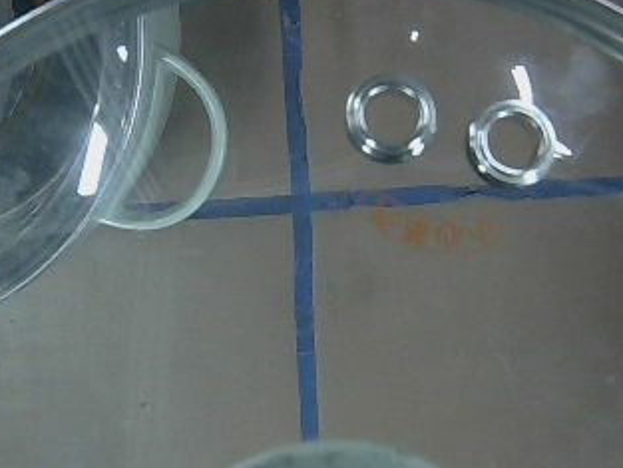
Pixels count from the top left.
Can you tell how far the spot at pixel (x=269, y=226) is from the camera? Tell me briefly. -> About 19.4 in from the camera.
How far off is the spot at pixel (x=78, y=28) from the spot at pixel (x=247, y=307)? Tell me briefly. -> Straight line: 12.8 in.
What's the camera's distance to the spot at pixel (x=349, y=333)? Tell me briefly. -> Looks like 20.1 in.
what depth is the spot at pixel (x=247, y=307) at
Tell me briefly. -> Approximately 19.8 in.
